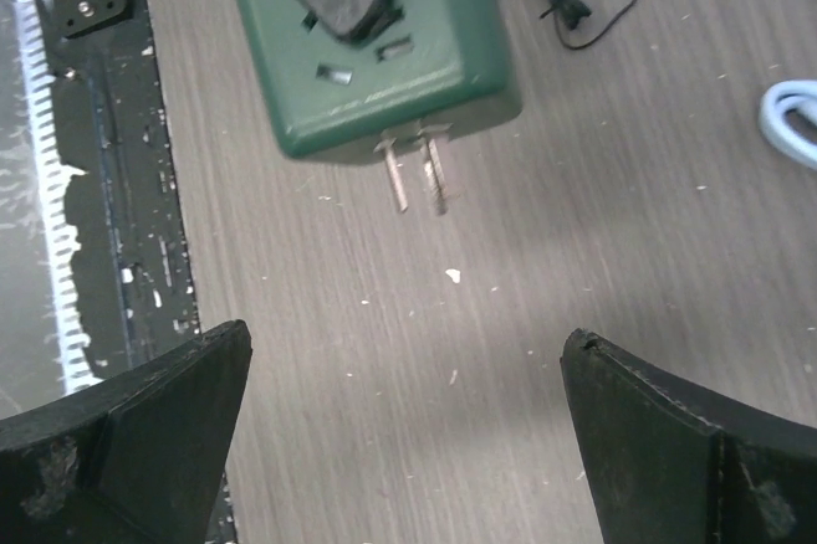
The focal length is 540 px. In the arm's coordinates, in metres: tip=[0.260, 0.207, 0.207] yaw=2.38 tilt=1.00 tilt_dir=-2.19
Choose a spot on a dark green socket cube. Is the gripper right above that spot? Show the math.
Dark green socket cube: at (429, 76)
Where the gripper would land: (475, 335)
Error right in the picture ≈ 0.016 m (as if seen from straight overhead; perspective puts the point's pixel left of the landing spot)
Error up in the picture ≈ 0.054 m
Picture right, in the arm's axes = (cos(yaw), sin(yaw)) = (cos(2.38), sin(2.38)) = (-0.724, 0.690)
Picture up, in the arm's axes = (-sin(yaw), cos(yaw)) = (-0.690, -0.724)
Move = error right * picture right + error up * picture up = 0.016 * (-0.724, 0.690) + 0.054 * (-0.690, -0.724) = (-0.049, -0.028) m
Target = tip + move = (0.260, 0.207) + (-0.049, -0.028) = (0.211, 0.179) m
Distance to move = sqrt((-0.049)^2 + (-0.028)^2) = 0.056 m
Lined up (within 0.02 m)? 0.056 >= 0.02, so no
